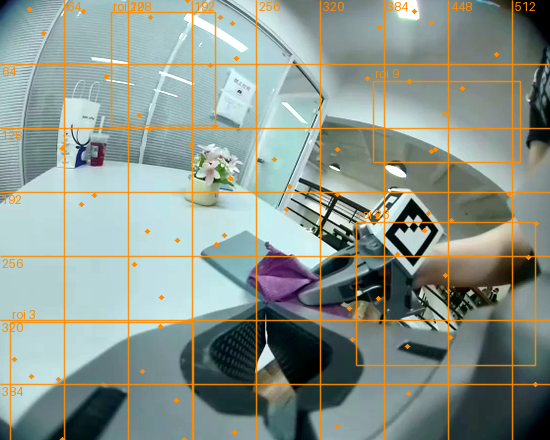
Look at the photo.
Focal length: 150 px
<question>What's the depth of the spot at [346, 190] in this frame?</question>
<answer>Roughly 456.8 cm from the viewpoint.</answer>
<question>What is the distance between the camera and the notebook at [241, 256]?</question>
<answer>About 26.7 cm from the camera.</answer>
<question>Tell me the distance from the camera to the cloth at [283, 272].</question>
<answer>Looks like 19.8 cm.</answer>
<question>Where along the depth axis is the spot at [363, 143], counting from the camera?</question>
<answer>339.4 cm from the camera.</answer>
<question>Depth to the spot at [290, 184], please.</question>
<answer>238.3 cm.</answer>
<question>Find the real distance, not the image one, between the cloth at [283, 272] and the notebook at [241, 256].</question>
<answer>Straight line: 10.1 cm.</answer>
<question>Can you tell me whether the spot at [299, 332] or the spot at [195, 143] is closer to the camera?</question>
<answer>The spot at [299, 332] is closer.</answer>
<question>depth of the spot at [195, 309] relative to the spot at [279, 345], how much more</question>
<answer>That's about 6.6 cm.</answer>
